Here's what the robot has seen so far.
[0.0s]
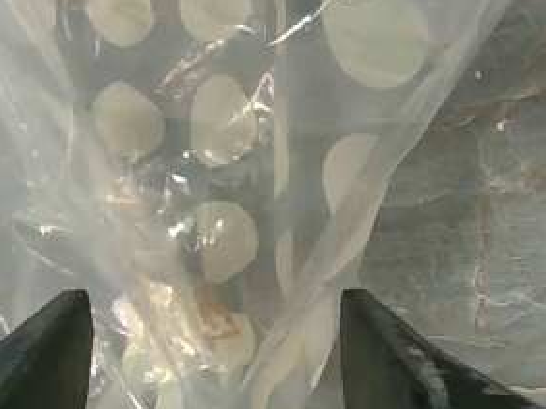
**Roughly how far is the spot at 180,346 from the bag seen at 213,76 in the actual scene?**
109 millimeters

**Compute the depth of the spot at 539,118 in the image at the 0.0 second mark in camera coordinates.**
194 millimeters

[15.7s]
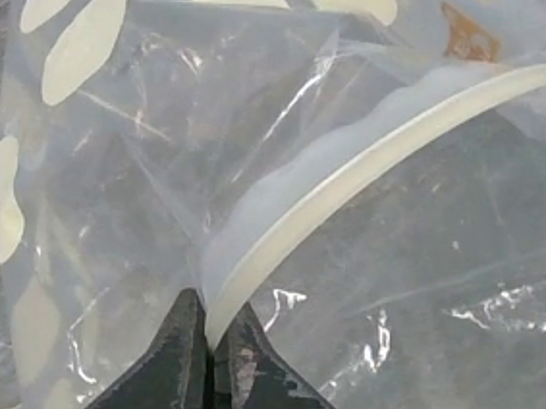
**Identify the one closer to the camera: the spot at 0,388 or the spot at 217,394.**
the spot at 217,394

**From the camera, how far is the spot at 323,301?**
223 millimeters

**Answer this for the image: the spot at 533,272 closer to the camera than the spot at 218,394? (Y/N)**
N

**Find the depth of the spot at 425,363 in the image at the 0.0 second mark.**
107 millimeters

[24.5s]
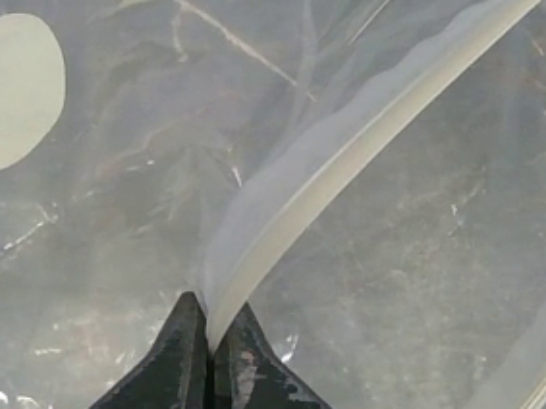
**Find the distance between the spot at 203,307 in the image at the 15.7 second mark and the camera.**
135 millimeters

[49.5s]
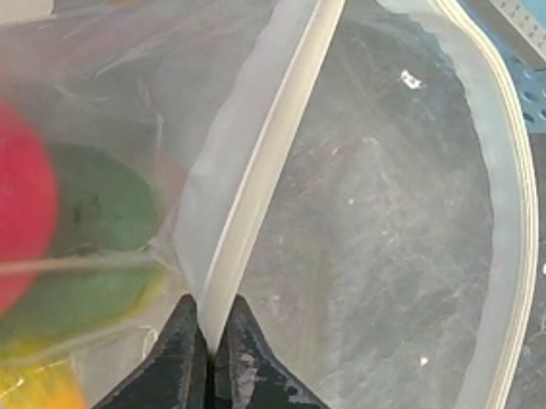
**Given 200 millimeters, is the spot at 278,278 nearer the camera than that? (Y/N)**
N

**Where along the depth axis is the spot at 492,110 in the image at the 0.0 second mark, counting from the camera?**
200 millimeters

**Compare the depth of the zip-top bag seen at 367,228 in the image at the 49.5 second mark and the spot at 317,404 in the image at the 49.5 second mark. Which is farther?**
the zip-top bag seen at 367,228 in the image at the 49.5 second mark

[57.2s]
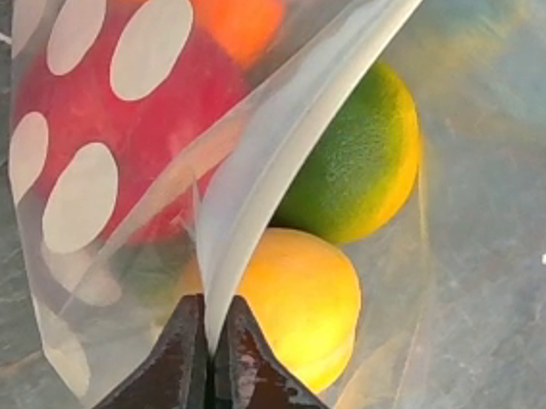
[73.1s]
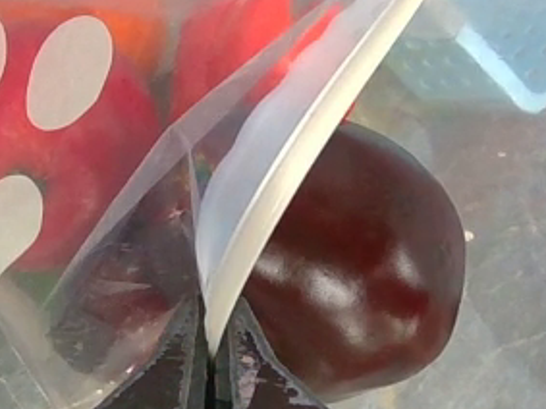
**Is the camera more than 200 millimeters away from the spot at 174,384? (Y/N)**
N

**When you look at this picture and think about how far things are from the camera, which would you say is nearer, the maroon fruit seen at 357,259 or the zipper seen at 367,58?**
the zipper

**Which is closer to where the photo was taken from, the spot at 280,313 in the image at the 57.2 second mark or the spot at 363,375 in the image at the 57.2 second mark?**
the spot at 280,313 in the image at the 57.2 second mark

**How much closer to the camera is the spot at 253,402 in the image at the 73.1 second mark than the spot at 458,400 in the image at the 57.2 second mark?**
333 millimeters

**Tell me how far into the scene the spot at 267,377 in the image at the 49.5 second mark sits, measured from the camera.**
100 millimeters

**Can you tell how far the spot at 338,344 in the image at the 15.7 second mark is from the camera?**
228 millimeters

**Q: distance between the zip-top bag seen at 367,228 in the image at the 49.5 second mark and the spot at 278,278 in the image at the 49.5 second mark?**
56 millimeters

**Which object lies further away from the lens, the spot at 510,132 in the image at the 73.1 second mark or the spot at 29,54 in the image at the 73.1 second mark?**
the spot at 510,132 in the image at the 73.1 second mark

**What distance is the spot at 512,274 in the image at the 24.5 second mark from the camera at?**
313 millimeters

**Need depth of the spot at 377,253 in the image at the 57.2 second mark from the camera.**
391 millimeters

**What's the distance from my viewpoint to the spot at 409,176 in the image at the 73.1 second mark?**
193 millimeters

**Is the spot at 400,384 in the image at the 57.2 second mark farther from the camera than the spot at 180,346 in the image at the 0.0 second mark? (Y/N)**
Y

